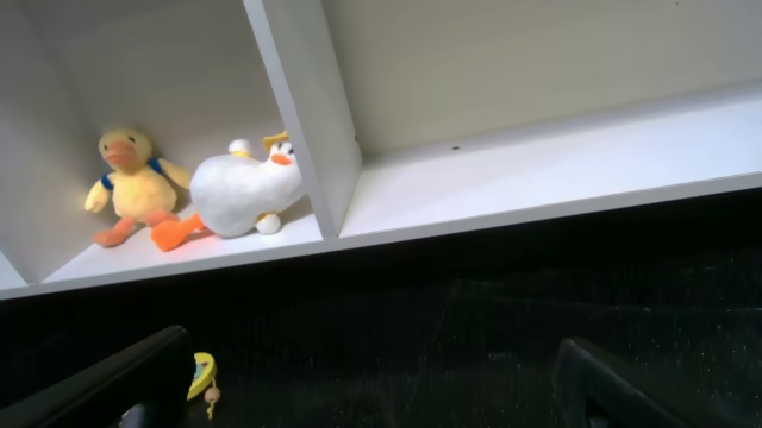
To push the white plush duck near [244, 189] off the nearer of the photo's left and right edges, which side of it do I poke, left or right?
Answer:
right
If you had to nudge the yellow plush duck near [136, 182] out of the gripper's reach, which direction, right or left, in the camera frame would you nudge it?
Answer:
left
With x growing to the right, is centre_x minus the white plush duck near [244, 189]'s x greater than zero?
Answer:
yes
